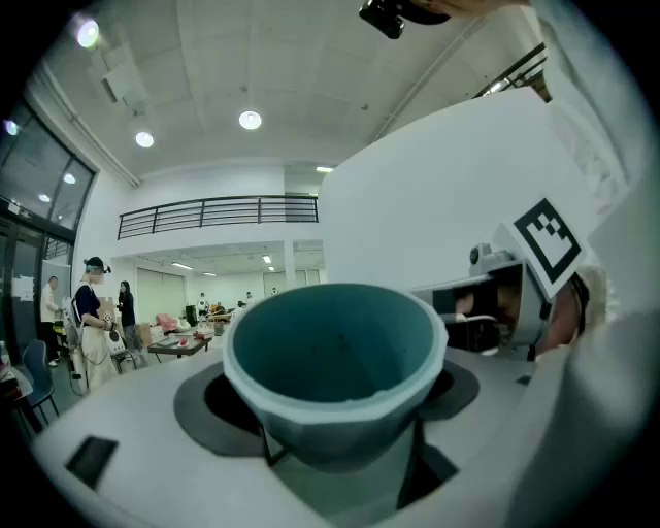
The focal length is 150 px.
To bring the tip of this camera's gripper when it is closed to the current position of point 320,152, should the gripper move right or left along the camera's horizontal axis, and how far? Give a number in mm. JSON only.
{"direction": "left", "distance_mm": 359}

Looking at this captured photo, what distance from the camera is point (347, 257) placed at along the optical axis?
8.724 ft

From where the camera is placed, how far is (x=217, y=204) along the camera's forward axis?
3.375 meters

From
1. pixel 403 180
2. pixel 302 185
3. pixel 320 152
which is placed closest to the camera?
pixel 403 180

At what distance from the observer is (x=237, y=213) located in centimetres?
353.2

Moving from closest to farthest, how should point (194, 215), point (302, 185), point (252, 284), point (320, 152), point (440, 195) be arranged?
point (440, 195) < point (194, 215) < point (320, 152) < point (302, 185) < point (252, 284)

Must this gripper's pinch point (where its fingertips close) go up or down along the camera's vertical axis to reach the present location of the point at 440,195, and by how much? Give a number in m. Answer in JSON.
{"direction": "up", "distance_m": 0.635}

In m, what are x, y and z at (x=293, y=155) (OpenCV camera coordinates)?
(-1.127, -3.300, 3.999)

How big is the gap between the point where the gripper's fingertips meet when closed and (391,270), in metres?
1.698

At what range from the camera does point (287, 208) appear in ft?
12.858

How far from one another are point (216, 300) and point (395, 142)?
855.6cm

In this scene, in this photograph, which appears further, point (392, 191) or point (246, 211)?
point (246, 211)

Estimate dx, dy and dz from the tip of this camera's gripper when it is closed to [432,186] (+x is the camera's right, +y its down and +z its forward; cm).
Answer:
(86.1, -74.2, 100.8)

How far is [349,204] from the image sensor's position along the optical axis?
2.479 metres

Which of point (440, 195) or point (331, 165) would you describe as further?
point (331, 165)

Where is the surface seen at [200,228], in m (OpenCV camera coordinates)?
(-3.187, -0.922, 3.103)

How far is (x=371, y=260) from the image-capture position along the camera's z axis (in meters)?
2.018

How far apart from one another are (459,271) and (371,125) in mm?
5718

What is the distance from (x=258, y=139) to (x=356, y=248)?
4.542 m

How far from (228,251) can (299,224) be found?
2.207 metres

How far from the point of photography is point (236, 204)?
3.533 meters

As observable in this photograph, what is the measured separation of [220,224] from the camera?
10.819 ft

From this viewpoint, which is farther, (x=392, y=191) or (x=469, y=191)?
(x=392, y=191)

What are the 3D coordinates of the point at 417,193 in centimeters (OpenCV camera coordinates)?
(80.3, -68.3, 127.9)

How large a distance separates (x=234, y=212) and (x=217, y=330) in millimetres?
4442

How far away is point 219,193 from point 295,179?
3.122 meters

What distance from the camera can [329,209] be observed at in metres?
3.268
